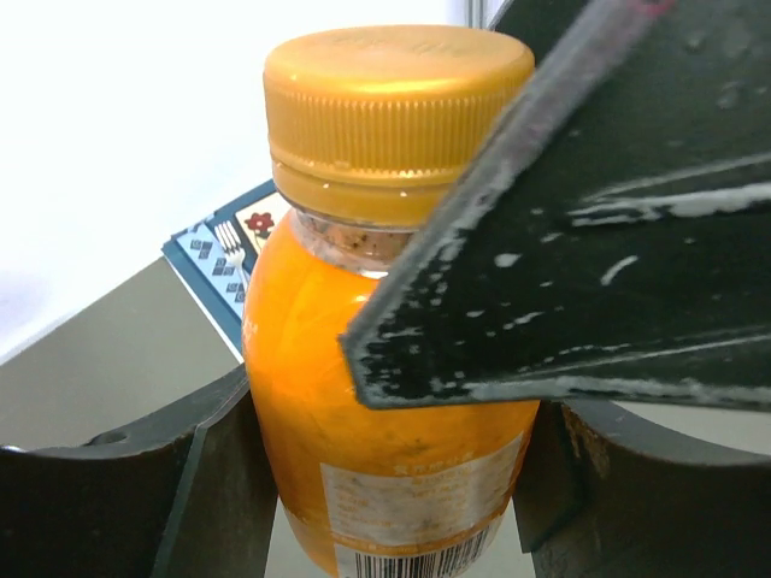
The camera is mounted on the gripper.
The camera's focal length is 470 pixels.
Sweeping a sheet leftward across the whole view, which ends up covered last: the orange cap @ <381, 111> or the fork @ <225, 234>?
The fork
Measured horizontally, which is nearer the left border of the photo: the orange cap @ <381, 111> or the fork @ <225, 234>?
The fork
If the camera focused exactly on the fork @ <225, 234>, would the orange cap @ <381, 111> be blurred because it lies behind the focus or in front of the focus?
In front of the focus
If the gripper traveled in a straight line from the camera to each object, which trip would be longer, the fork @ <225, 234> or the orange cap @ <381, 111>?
The fork
